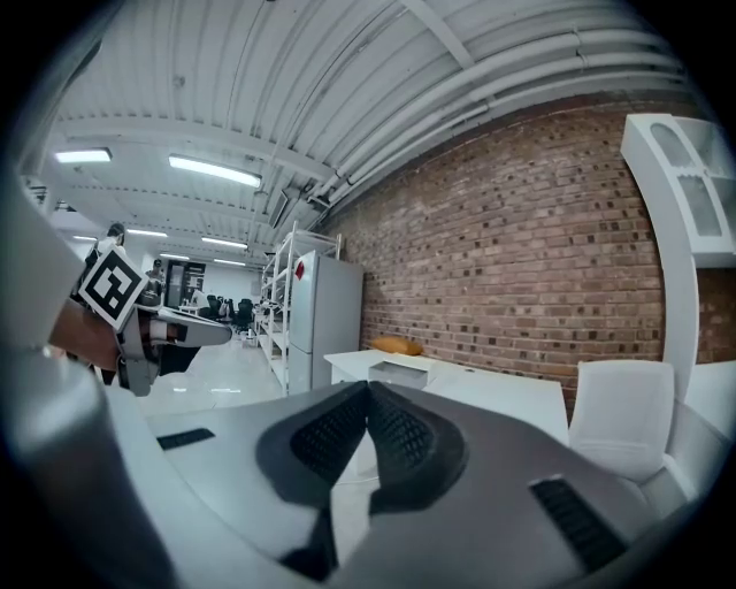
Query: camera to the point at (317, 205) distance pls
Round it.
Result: Depth: 8 ft.
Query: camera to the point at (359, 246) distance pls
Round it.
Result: Depth: 6 ft.
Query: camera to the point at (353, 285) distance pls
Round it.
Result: Depth: 5 ft.
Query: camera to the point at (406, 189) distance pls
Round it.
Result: Depth: 5 ft.
